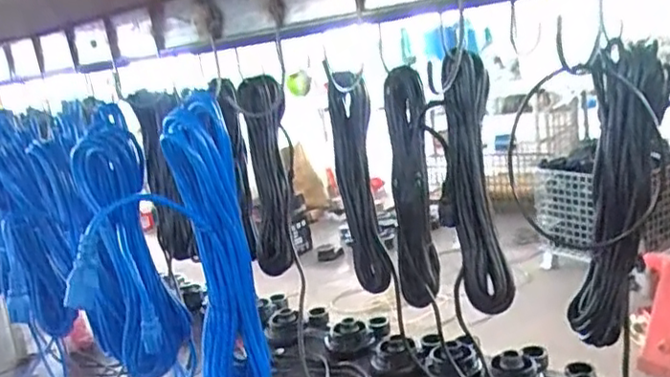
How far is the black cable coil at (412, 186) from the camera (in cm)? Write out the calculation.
Opposite edges: (401, 66), (422, 307)
Physical size ≈ 35.6 cm
Apparent size = √((422 − 401)² + (307 − 66)²) = 242 px
Focal length ≈ 630 px
Depth = focal length × physical size ÷ apparent size = 630 × 35.6 ÷ 242 = 92.7 cm
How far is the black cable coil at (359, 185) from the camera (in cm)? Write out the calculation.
Opposite edges: (343, 70), (373, 293)
Physical size ≈ 34.6 cm
Apparent size = √((373 − 343)² + (293 − 70)²) = 225 px
Depth = focal length × physical size ÷ apparent size = 630 × 34.6 ÷ 225 = 96.9 cm
